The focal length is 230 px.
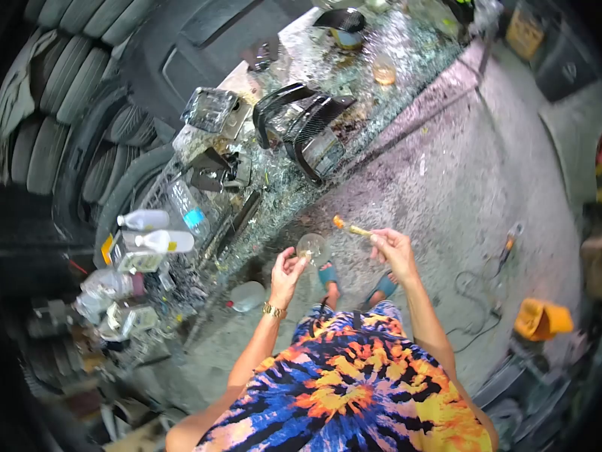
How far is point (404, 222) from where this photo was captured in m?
1.255

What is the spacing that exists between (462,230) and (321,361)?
1.203 meters

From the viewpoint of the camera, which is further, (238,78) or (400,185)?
(400,185)

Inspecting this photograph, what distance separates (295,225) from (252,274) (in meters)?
0.447

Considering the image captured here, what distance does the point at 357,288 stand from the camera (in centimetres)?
131.6

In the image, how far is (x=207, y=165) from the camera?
73.2 cm

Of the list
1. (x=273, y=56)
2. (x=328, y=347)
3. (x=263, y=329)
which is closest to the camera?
(x=328, y=347)

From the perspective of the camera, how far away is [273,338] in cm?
45.2

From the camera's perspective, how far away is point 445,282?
1.132 meters

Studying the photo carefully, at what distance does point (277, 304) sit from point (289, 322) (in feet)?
3.822

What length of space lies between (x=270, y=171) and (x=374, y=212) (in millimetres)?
778

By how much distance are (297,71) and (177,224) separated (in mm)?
816

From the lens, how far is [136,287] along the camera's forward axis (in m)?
0.873

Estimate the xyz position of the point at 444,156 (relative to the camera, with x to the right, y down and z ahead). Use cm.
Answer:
(88.4, -41.4, 116.4)

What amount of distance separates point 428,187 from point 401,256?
39.76 inches

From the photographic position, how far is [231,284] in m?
1.553

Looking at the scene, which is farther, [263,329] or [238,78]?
[238,78]

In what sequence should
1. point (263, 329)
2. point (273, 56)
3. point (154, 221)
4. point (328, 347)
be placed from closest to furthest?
point (328, 347)
point (263, 329)
point (273, 56)
point (154, 221)

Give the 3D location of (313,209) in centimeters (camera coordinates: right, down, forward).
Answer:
(8.0, -10.2, 144.7)

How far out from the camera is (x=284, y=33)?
0.721 m

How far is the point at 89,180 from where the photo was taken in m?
1.139

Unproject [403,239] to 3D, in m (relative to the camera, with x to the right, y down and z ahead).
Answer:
(0.204, 0.028, 0.426)

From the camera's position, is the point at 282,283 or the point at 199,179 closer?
the point at 282,283
